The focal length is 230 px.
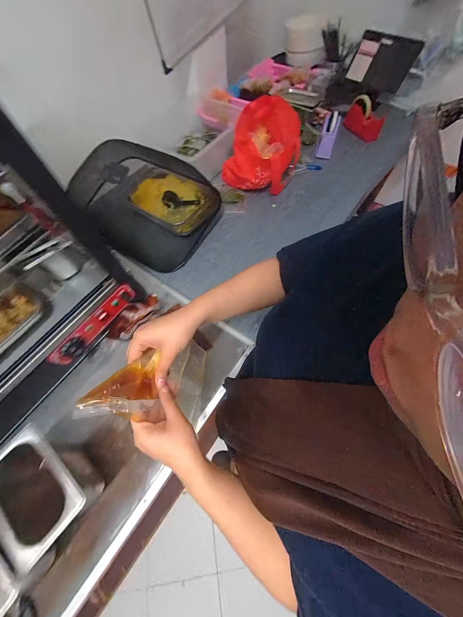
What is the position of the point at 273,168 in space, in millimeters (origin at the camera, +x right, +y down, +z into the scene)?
(139, -462, 767)

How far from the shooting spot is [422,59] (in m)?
0.972

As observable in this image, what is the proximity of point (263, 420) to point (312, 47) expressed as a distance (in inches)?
70.73

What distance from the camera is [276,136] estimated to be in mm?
876

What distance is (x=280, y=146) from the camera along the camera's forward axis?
785mm

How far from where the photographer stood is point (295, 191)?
823 millimetres

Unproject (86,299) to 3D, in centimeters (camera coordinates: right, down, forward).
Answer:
(-33.1, -2.0, 52.8)

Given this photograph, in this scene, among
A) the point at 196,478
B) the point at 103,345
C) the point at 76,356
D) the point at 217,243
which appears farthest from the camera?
the point at 217,243

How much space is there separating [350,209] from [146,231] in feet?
2.496

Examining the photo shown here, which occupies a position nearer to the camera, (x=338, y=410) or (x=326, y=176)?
(x=338, y=410)

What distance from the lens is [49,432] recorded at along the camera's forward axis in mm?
529

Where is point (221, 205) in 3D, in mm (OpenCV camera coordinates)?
(-34, -359, 811)

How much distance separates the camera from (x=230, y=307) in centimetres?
36.7

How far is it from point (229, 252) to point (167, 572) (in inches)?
57.05

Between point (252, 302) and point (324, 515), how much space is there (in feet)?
0.913

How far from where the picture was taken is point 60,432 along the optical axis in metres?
0.538

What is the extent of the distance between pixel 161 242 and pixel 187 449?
2.065 feet

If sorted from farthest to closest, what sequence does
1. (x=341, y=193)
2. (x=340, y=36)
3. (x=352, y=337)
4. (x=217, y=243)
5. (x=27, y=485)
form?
1. (x=340, y=36)
2. (x=341, y=193)
3. (x=217, y=243)
4. (x=27, y=485)
5. (x=352, y=337)

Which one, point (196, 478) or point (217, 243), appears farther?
point (217, 243)

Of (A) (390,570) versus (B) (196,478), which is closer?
(A) (390,570)

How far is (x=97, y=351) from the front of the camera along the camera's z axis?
0.625m

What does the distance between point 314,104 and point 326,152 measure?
209mm

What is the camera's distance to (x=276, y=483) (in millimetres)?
215
